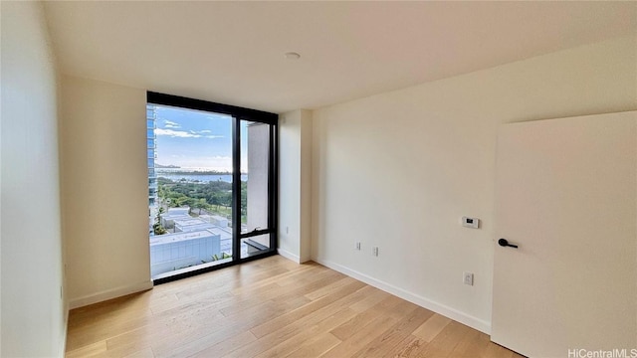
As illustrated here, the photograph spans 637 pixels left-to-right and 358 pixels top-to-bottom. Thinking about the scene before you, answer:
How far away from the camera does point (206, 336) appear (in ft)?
7.50

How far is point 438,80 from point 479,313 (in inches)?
91.0

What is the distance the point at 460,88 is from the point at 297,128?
230cm

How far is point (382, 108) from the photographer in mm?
3172

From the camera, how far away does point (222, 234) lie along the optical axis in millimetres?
4035

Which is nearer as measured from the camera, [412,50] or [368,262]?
[412,50]

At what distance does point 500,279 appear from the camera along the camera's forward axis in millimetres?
2238

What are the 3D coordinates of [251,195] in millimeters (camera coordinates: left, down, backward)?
(1151, 281, -4445)

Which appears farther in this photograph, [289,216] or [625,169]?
[289,216]

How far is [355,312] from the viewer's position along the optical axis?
107 inches

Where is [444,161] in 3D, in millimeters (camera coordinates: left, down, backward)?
(-1292, -179, -2662)

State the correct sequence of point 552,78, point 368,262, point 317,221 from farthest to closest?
point 317,221 > point 368,262 > point 552,78

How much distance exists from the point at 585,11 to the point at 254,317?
338 cm

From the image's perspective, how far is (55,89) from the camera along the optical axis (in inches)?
84.1

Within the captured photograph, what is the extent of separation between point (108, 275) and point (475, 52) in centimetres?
419

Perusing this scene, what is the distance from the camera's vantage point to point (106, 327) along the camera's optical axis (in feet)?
7.80

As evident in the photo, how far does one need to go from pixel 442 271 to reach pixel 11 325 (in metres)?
3.00

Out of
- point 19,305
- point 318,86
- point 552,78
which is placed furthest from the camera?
point 318,86

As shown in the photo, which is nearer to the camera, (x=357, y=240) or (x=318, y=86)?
(x=318, y=86)

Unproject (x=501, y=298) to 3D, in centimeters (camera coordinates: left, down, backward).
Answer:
(-158, 103, -224)

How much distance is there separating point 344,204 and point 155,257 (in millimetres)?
2663

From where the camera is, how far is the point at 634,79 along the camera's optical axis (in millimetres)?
1740

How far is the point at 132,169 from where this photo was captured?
2.99 metres
